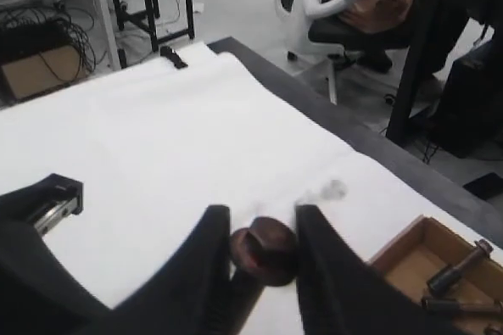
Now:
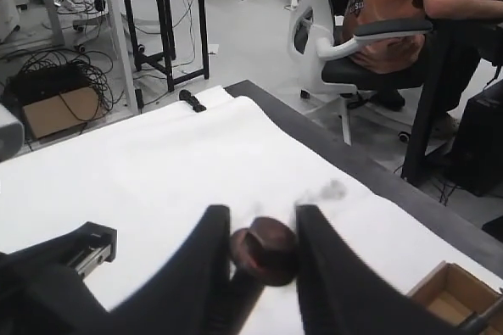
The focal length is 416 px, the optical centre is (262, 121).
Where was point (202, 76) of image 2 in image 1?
[187, 36]
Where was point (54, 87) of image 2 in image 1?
[33, 45]
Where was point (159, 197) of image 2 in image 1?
[140, 154]
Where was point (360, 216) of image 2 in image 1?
[341, 173]
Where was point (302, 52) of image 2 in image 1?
[289, 10]
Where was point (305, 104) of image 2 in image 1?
[292, 66]
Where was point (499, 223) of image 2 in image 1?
[479, 183]
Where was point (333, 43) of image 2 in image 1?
[321, 0]
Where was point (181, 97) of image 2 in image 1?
[162, 53]
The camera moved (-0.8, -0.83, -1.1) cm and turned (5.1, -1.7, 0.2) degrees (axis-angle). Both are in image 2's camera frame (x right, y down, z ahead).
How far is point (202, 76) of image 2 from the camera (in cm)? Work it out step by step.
In image 1: (187, 36)
Lens distortion: small
Corrected for the turn = (187, 36) rotated by (-5.1, 1.7, -0.2) degrees = (200, 75)
Disparity in x = 200 - 202 = -2 px, too small to triangulate
Estimated depth ≈ 246.5 cm
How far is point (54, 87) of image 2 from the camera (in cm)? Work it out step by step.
In image 1: (33, 45)
Lens distortion: small
Corrected for the turn = (33, 45) rotated by (-5.1, 1.7, -0.2) degrees = (51, 84)
Disparity in x = 51 - 54 = -3 px, too small to triangulate
Estimated depth ≈ 190.4 cm
